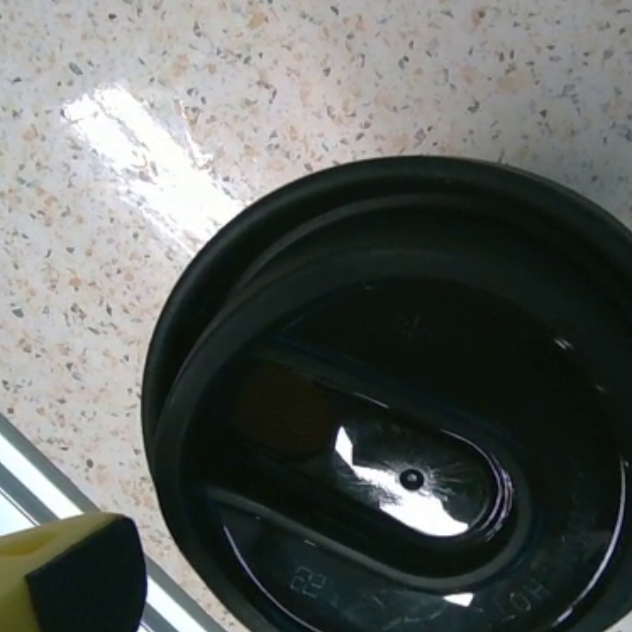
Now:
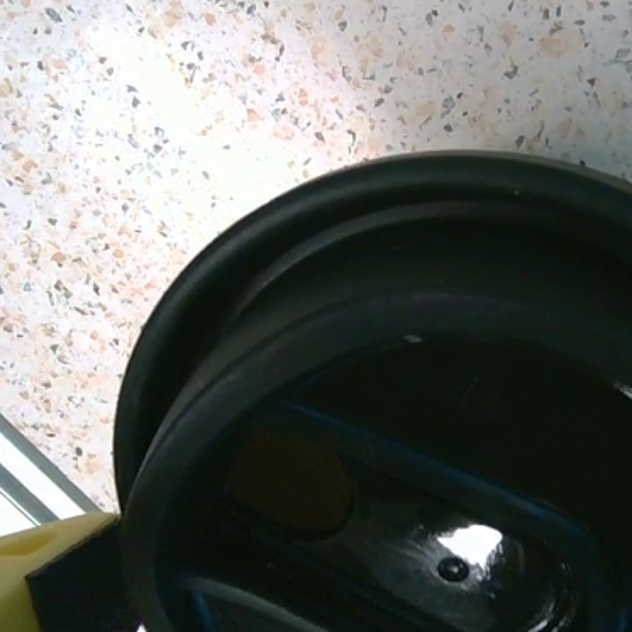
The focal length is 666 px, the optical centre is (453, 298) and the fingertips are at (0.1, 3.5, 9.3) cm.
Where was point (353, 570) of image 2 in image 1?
[334, 484]
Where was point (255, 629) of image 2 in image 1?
[256, 535]
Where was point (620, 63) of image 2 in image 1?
[567, 97]
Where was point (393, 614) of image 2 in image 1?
[367, 518]
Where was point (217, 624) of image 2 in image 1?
[226, 530]
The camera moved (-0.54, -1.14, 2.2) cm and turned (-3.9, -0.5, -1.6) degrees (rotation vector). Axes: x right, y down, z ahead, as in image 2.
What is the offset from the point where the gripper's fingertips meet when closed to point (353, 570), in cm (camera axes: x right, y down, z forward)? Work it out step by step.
Same point in image 1: (334, 484)
Lens distortion: small
Corrected for the turn = (334, 484) rotated by (3.9, 0.5, 1.6) degrees = (337, 433)
Disparity in y = 433 − 570 = -137 px
Pixels from centre = 433 − 298 = 135 px
Depth = (focal length × move down − pixels from centre × move ahead) ÷ disparity = (666 × (-1.14) − 135 × 2.2) ÷ (-137) = (-759.24 − 297) ÷ (-137) = -1056.24 ÷ (-137) = 7.7 cm
Right of the camera = (x − centre x) × depth ÷ focal length = (353 − 453) × 7.7 ÷ 666 = -1.2 cm
Down from the camera = (y − centre y) × depth ÷ focal length = (570 − 298) × 7.7 ÷ 666 = 3.1 cm
Offset = (right, down, depth) − fingertips = (-1.2, 3.1, 7.7) − (0.1, 3.5, 9.3) = (-1.3, -0.4, -1.6) cm
Between the fingers? yes
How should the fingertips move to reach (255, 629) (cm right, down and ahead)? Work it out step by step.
Same point in image 1: (256, 535)
Lens distortion: small
Corrected for the turn = (256, 535) rotated by (3.9, 0.5, 1.6) degrees = (261, 479)
Disparity in y = 479 − 629 = -150 px
Pixels from centre = 479 − 298 = 181 px
Depth = (focal length × move down − pixels from centre × move ahead) ÷ disparity = (666 × (-1.14) − 181 × 2.2) ÷ (-150) = (-759.24 − 398.2) ÷ (-150) = -1157.44 ÷ (-150) = 7.7 cm
Right of the camera = (x − centre x) × depth ÷ focal length = (255 − 453) × 7.7 ÷ 666 = -2.3 cm
Down from the camera = (y − centre y) × depth ÷ focal length = (629 − 298) × 7.7 ÷ 666 = 3.8 cm
Offset = (right, down, depth) − fingertips = (-2.3, 3.8, 7.7) − (0.1, 3.5, 9.3) = (-2.4, 0.3, -1.6) cm
Between the fingers? maybe
